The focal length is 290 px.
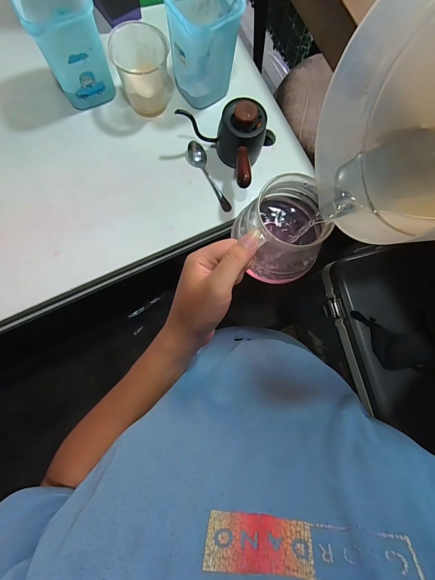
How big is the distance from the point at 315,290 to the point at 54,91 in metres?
0.750

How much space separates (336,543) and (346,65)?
31.4 cm

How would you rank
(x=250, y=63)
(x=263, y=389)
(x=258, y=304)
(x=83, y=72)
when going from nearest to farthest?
(x=263, y=389), (x=83, y=72), (x=250, y=63), (x=258, y=304)

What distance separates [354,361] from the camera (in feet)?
2.026

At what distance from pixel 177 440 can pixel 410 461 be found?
6.50 inches

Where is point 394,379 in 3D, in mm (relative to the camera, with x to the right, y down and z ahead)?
(352, 178, 577)

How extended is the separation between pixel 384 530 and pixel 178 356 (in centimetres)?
18.8

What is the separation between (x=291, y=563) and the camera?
137 millimetres

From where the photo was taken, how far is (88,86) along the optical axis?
0.479 metres

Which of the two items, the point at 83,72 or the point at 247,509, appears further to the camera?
the point at 83,72

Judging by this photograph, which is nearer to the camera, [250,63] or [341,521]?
[341,521]

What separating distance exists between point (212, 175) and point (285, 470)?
46.0cm

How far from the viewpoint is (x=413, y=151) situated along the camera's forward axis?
292 mm

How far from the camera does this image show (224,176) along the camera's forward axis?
0.513 meters

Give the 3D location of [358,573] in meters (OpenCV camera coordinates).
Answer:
(0.066, 0.133, 0.136)

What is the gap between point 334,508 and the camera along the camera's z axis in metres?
0.163

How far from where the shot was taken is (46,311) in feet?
1.628

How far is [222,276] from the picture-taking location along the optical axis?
0.833 feet

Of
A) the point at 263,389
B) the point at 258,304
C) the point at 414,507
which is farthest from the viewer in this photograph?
the point at 258,304

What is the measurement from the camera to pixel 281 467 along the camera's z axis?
0.190 metres

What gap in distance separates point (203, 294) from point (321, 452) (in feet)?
0.490

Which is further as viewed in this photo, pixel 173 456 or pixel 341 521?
pixel 173 456

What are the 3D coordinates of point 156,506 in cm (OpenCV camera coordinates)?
(-3.5, 12.2, 16.4)
